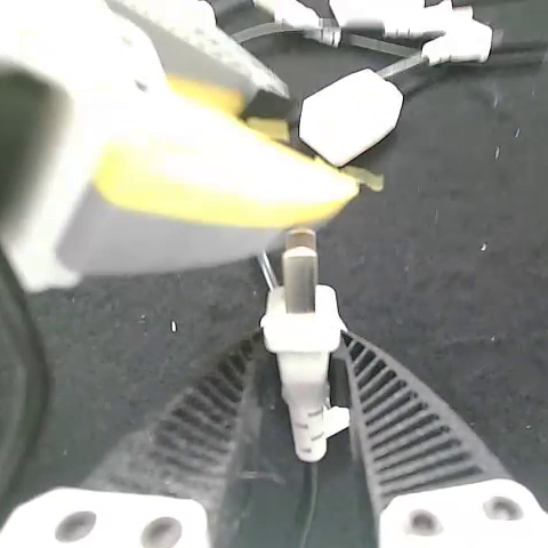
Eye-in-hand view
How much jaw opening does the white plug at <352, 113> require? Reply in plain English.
I'd say 3.7 cm.
